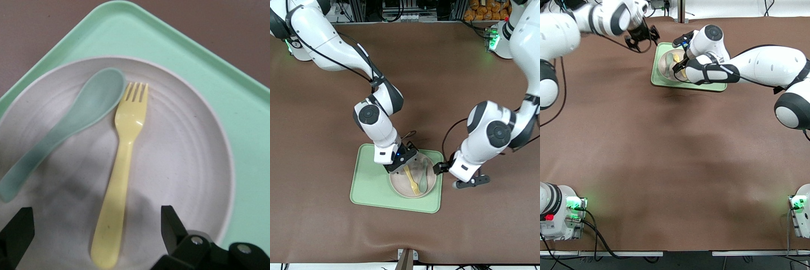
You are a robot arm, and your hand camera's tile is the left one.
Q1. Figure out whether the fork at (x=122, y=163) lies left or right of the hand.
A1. right

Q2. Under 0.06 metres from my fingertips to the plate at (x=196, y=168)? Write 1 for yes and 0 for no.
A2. 0

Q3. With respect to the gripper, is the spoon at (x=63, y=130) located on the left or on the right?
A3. left

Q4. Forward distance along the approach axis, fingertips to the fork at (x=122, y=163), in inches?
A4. ~0.9 inches

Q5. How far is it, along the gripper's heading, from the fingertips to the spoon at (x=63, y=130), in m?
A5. ~0.037 metres

